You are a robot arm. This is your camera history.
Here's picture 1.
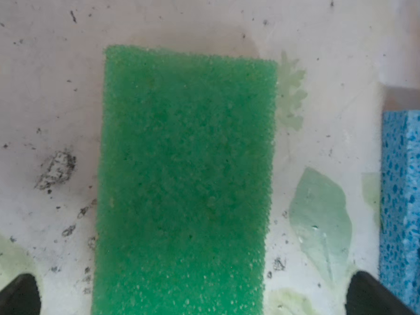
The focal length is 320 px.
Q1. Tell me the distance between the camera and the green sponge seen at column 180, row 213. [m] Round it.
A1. 0.11 meters

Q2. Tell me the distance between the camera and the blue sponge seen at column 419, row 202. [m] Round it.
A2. 0.15 meters

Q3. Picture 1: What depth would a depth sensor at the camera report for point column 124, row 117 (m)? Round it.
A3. 0.11 meters

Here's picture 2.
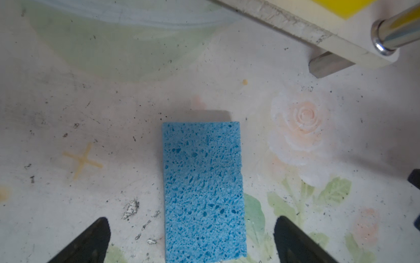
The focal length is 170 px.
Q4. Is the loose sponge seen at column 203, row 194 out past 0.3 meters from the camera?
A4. no

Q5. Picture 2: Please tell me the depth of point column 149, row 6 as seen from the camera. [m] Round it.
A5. 0.17 meters

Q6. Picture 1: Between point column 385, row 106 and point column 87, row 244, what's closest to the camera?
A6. point column 87, row 244

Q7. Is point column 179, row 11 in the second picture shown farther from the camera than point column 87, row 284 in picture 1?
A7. yes

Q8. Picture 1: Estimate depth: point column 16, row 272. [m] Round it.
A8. 0.13 meters

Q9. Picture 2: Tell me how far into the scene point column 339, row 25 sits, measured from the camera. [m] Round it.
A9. 0.15 meters

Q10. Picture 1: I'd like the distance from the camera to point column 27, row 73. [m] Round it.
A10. 0.12 meters

